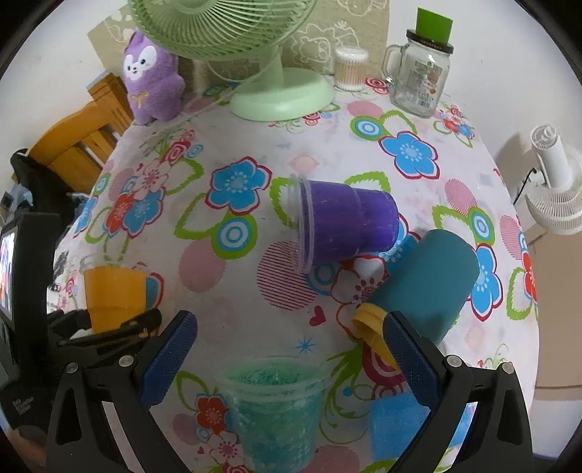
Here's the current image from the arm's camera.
Input: Of the green cup at 276,406 and the cotton swab box at 350,68, which is a longer way from the camera?
Output: The cotton swab box.
Input: What's the range from the camera to the orange cup at 114,291?
Output: 0.14 meters.
Input: Tell me the distance from the viewpoint to the blue cup at 397,425.
Output: 0.10 meters.
Input: Am I right that the purple cup at 341,229 is closer to the camera than the green fan at 283,95, or not?
Output: Yes.
Input: Where along the depth axis is the teal bottle at 425,283, counting from the camera?
Output: 0.13 meters.
Input: Answer this for the image: point 392,185 closer to the camera than point 258,327?
Output: No.
